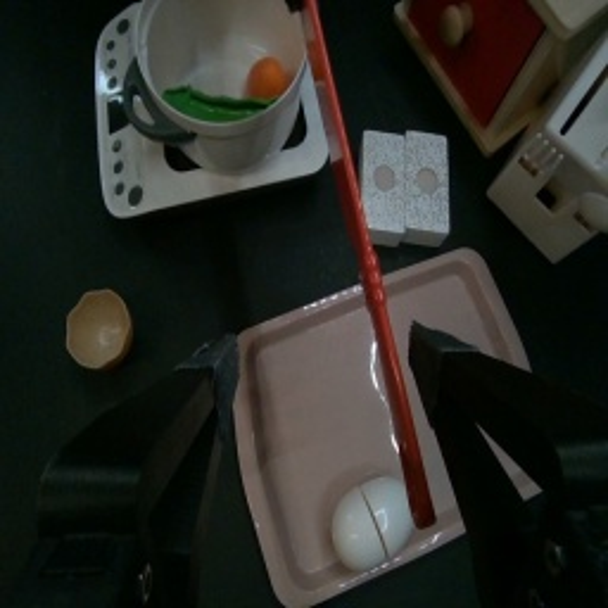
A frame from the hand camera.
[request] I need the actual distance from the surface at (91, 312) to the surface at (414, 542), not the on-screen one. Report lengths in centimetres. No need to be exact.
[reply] 25cm
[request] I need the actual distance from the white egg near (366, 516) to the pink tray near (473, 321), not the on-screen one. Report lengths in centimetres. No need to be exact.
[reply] 14cm
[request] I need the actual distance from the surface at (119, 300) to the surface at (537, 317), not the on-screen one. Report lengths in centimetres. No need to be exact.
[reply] 31cm
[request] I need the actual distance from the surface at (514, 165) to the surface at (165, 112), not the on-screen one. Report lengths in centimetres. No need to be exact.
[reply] 25cm
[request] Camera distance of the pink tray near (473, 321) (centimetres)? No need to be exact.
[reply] 29cm
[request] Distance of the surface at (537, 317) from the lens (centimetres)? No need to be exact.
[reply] 29cm
